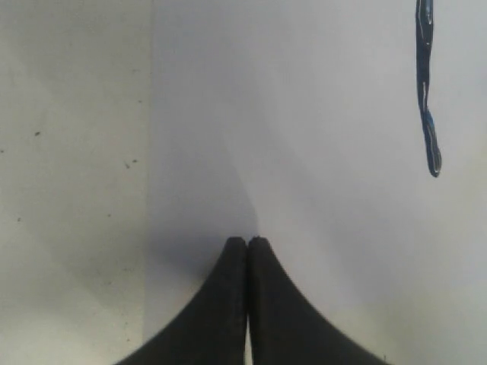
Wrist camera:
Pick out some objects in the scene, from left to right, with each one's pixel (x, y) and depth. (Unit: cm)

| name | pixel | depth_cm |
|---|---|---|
| white paper sheet | [74, 74] | 10.2 |
| white paper sheet | [296, 125] | 13.2 |
| black glossy strip | [423, 48] | 15.2 |

